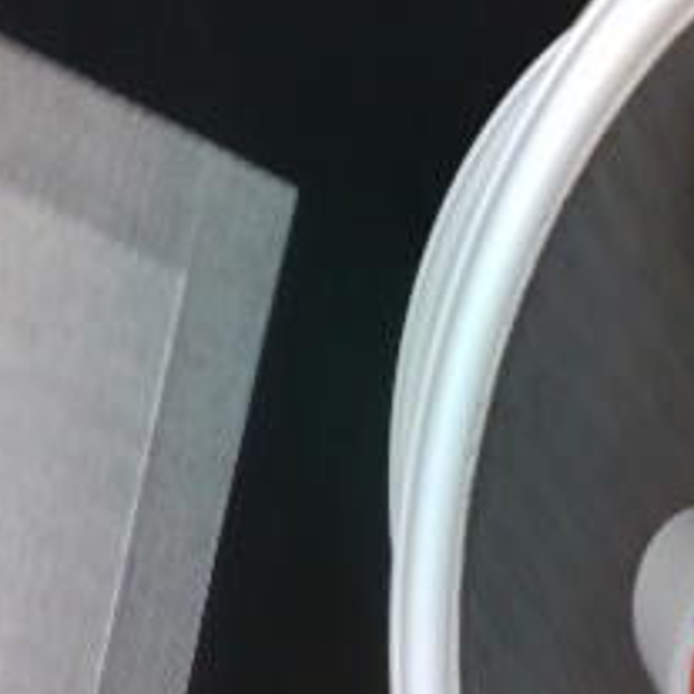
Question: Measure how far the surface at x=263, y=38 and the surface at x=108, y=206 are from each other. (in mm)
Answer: Around 92 mm.

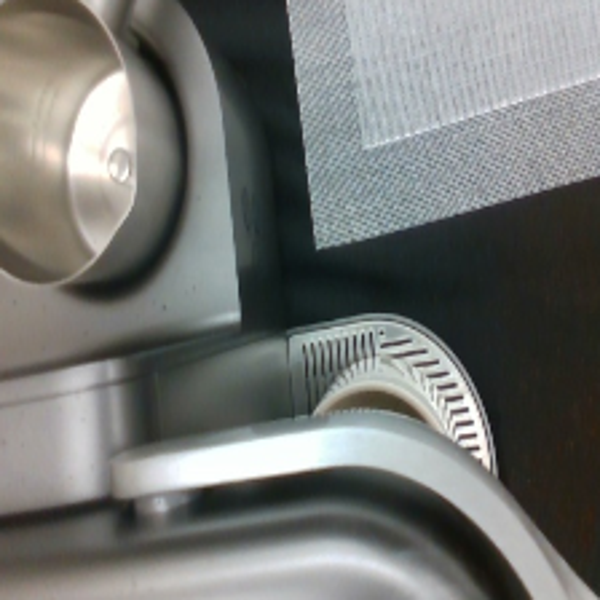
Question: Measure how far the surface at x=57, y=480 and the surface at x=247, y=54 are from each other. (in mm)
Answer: Around 313 mm.

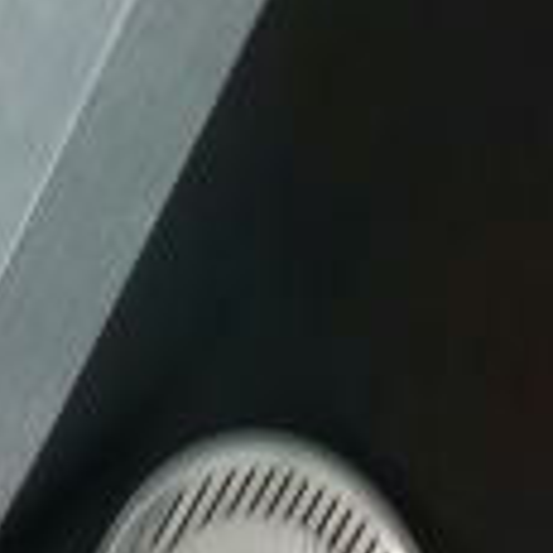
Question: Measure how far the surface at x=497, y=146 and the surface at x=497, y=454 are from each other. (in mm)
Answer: Around 80 mm.

